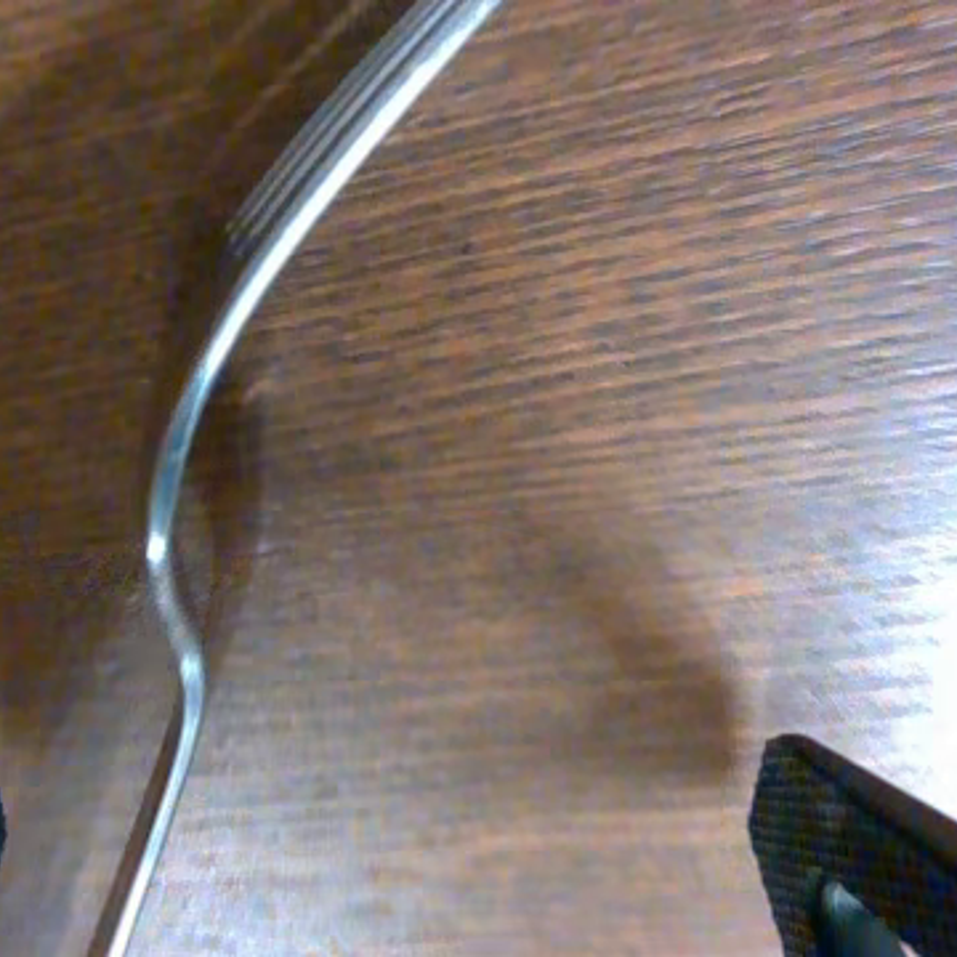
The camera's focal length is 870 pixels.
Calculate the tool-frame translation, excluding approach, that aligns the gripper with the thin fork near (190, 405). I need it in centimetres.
1.9 centimetres left; 4.0 centimetres up
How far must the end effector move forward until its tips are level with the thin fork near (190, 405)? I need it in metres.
0.012 metres
